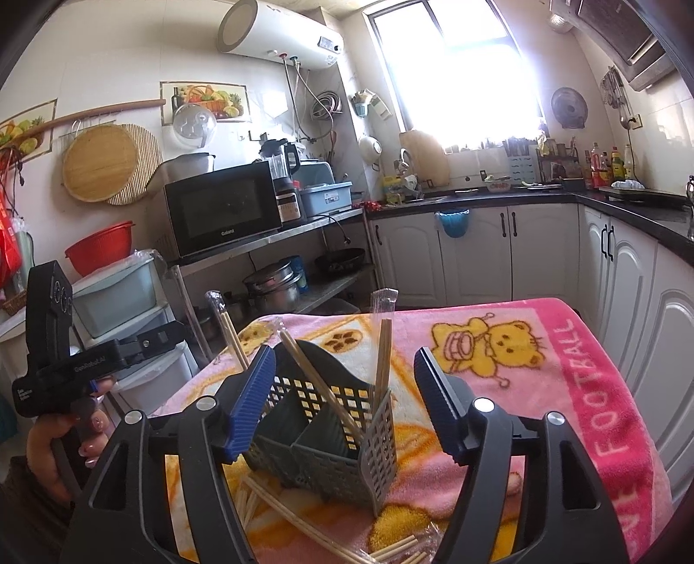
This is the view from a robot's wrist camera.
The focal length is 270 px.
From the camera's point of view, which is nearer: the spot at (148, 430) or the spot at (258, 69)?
spot at (148, 430)

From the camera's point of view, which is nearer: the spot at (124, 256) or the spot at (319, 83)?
spot at (124, 256)

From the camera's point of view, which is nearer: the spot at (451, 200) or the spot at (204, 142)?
spot at (204, 142)

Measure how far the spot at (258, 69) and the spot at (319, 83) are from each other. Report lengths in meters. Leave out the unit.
0.51

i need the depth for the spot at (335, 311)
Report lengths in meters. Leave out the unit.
1.40

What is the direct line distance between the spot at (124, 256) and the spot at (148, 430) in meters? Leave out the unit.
0.88

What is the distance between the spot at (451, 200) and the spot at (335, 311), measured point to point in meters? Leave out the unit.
0.87

